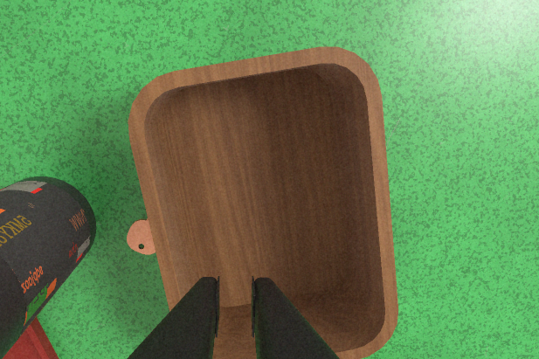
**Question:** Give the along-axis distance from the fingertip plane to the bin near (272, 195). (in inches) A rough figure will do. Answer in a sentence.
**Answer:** Projected onto the approach axis, the distance from the fingertips to the bin near (272, 195) comes to 6 in.

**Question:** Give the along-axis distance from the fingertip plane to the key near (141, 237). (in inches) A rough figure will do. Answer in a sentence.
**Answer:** Projected onto the approach axis, the distance from the fingertips to the key near (141, 237) comes to 6 in.

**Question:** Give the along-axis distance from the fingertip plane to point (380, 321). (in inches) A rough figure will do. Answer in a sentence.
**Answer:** Projected onto the approach axis, the distance from the fingertips to point (380, 321) comes to 4 in.

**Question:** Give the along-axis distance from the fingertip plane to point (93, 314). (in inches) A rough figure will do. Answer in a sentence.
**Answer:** Projected onto the approach axis, the distance from the fingertips to point (93, 314) comes to 6 in.

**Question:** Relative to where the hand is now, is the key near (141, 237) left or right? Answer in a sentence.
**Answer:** The lateral correction needed for the key near (141, 237) is to the left.

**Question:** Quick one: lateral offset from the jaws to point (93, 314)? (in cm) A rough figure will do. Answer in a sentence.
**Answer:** The side-to-side move that centers the gripper on point (93, 314) is 10 cm to the left.

